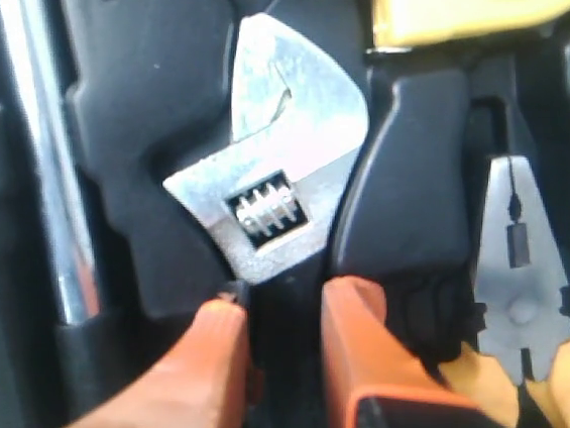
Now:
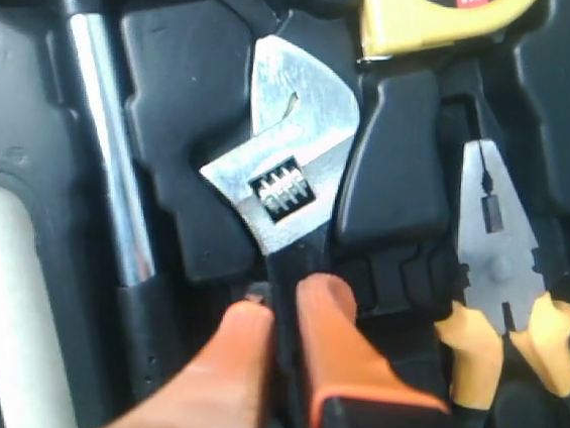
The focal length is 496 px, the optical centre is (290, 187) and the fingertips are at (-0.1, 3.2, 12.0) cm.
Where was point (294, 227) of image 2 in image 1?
[280, 256]
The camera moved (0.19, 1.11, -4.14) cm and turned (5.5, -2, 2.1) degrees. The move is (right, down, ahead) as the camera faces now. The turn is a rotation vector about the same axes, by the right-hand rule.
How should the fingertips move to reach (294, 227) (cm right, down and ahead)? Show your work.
In image 1: (280, 256)
Lens distortion: small
Without the rotation = (280, 256) rotated by (-5.5, 2, -2.1) degrees = (301, 305)
Disparity in y = 305 − 227 = 78 px
Pixels from centre = 305 − 187 = 118 px
Depth = (focal length × move down − pixels from centre × move ahead) / disparity = (496 × 1.11 − 118 × (-4.14)) / 78 = (550.56 − (-488.52)) / 78 = 1039.08 / 78 = 13.3 cm
Right of the camera = (x − centre x) × depth / focal length = (294 − 290) × 13.3 / 496 = 0.1 cm
Down from the camera = (y − centre y) × depth / focal length = (227 − 187) × 13.3 / 496 = 1.1 cm
Offset = (right, down, depth) − fingertips = (0.1, 1.1, 13.3) − (-0.1, 3.2, 12.0) = (0.2, -2.1, 1.3) cm
Between the fingers? no
